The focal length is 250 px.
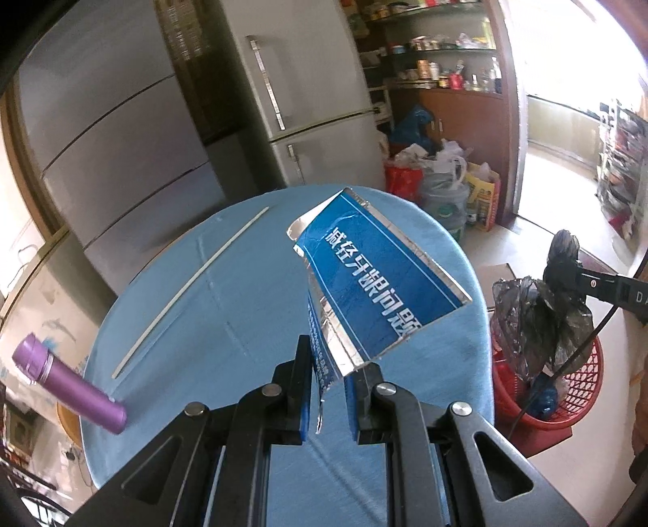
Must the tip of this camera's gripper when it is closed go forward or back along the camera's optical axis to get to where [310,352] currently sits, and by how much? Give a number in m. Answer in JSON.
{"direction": "back", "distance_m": 0.031}

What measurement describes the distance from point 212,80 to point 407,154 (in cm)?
122.2

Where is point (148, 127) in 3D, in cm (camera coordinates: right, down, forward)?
(-54.1, -46.5, 52.2)

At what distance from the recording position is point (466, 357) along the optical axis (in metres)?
0.239

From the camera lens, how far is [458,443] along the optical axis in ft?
0.160

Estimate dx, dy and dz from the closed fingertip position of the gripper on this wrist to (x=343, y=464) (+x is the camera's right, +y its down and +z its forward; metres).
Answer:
(0.020, 0.149, 0.063)

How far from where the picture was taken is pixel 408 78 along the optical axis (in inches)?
45.18

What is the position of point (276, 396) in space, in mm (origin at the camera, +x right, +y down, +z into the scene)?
(-15, 38, 72)

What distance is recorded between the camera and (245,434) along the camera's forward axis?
54 mm

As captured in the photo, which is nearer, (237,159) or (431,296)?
(431,296)

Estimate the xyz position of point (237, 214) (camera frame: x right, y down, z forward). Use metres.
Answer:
(-0.253, -0.184, 0.682)

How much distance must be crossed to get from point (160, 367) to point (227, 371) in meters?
0.148

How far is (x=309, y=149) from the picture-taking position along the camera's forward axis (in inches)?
34.93

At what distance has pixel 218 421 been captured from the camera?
0.063 metres

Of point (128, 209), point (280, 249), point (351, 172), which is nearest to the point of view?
point (280, 249)

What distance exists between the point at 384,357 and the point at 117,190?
86.8 centimetres

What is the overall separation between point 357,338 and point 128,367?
1.639 ft

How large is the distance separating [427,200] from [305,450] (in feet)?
3.771

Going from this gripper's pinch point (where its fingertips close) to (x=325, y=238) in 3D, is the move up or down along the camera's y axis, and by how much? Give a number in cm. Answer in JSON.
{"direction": "up", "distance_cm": 5.0}

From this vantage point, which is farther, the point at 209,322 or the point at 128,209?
the point at 128,209

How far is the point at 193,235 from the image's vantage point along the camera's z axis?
671mm

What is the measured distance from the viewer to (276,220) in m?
0.582

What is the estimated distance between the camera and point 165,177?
642mm

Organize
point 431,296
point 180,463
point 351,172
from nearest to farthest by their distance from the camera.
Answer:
point 180,463 → point 431,296 → point 351,172

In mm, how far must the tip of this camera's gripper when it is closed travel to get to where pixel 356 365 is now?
62

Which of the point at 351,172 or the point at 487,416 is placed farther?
the point at 351,172

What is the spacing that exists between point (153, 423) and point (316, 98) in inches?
42.62
